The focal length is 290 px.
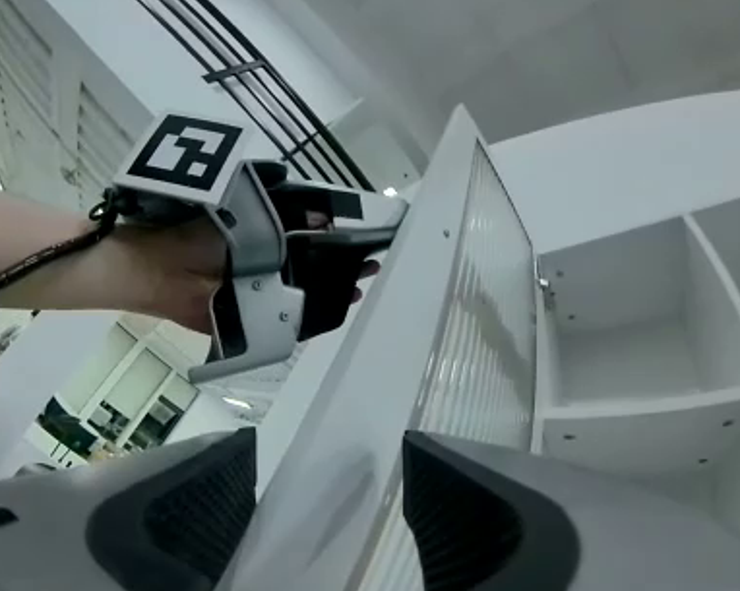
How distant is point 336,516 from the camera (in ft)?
0.32

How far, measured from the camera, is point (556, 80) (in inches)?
127.71

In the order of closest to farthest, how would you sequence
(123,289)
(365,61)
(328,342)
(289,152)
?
(123,289), (328,342), (289,152), (365,61)

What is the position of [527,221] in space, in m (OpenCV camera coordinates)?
(0.285, -0.130, 0.497)

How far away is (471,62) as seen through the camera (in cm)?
349.9

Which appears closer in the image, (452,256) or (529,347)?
(452,256)

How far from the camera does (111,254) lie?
0.13 metres

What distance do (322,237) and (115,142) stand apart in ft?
8.62

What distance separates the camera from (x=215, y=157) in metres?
0.13

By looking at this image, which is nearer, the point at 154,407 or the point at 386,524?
the point at 386,524

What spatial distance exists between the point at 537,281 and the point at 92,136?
3.06m

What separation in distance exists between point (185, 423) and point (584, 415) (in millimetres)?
7148

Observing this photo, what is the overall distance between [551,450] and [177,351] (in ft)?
19.82

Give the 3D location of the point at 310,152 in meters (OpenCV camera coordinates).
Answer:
(-0.453, -1.161, 2.177)

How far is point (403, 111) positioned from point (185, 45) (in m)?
2.52

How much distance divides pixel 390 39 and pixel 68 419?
839.5 cm

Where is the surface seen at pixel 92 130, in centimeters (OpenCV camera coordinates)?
(-220.4, -137.1, 153.9)

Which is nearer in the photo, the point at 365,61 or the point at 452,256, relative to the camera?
the point at 452,256

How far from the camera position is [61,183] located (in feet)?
6.83

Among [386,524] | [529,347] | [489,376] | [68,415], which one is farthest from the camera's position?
[68,415]

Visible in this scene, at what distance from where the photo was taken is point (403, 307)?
15.6 centimetres

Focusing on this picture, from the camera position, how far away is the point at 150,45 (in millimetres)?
1045

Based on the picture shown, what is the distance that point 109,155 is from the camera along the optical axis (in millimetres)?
1695
